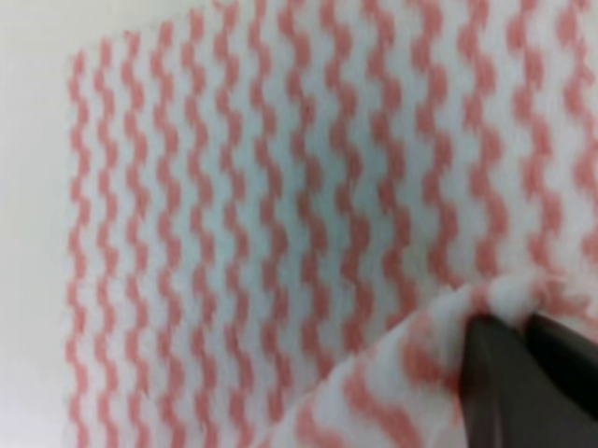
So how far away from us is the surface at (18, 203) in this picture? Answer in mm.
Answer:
approximately 224 millimetres
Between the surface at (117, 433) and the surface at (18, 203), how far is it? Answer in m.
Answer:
approximately 0.099 metres
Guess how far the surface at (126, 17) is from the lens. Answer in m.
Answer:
approximately 0.216 metres
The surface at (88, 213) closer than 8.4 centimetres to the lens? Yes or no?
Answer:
no
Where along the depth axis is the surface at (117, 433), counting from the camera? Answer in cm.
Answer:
approximately 19.0 centimetres
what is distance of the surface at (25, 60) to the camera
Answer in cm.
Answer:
approximately 23.3 centimetres
